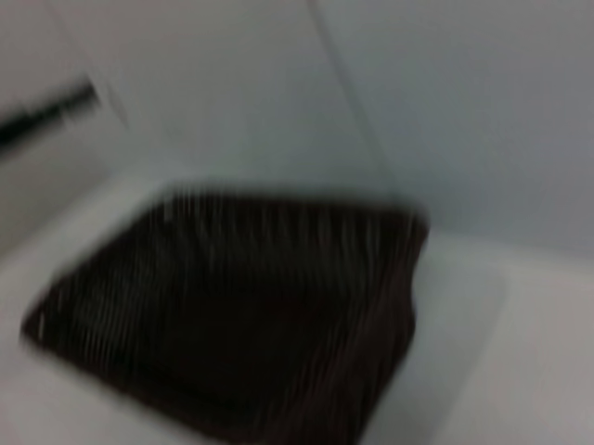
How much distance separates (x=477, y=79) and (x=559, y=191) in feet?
0.35

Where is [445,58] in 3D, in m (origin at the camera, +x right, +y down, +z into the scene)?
(0.101, -0.117, 0.402)

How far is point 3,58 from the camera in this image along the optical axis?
80.6 centimetres

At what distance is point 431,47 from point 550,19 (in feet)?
0.27

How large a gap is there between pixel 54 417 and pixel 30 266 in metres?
0.35

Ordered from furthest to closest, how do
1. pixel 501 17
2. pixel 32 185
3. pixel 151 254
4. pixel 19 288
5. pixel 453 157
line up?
1. pixel 32 185
2. pixel 19 288
3. pixel 151 254
4. pixel 453 157
5. pixel 501 17

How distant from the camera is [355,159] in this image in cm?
52.6

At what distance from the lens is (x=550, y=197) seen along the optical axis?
17.13 inches

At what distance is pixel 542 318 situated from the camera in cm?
44.5

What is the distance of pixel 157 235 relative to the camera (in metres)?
0.59

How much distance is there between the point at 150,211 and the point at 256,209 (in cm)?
12.4

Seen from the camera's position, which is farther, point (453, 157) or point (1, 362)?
point (1, 362)

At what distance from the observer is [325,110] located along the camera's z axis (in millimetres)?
502

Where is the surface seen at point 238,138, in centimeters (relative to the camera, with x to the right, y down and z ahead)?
(-6.9, -9.2, 60.6)

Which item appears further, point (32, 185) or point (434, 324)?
point (32, 185)

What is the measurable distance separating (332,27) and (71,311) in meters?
0.35

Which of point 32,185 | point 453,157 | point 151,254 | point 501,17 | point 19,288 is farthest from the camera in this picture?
point 32,185

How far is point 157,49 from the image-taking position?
22.52 inches

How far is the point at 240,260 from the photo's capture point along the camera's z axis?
0.60 metres

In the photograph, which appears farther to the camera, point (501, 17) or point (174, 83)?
point (174, 83)

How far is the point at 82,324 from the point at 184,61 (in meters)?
0.28

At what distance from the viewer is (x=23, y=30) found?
717 mm

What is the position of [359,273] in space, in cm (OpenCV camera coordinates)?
(5.1, 4.5, 50.4)
